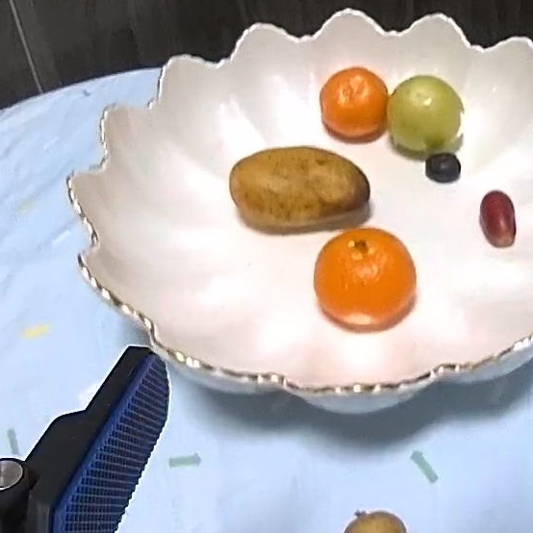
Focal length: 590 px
**I'm wondering whether the oblong brown fruit at (281, 188) is less wide than 100 mm.**
yes

**Planning a pinch grasp on the green fruit at (425, 110): how wide is it? Reply in plain English.**
The green fruit at (425, 110) is roughly 45 mm across.

**real length of the oblong brown fruit at (281, 188)? Reply in plain English.**
The physical length of the oblong brown fruit at (281, 188) comes to roughly 74 mm.

**At what distance from the camera does the scalloped white bowl at (222, 296) appear? Reply in plain English.**
The camera is separated from the scalloped white bowl at (222, 296) by 295 mm.

**Determine the distance from the green fruit at (425, 110) to the oblong brown fruit at (281, 188). Reply in plain English.**
The 3D distance between the green fruit at (425, 110) and the oblong brown fruit at (281, 188) comes to 101 mm.

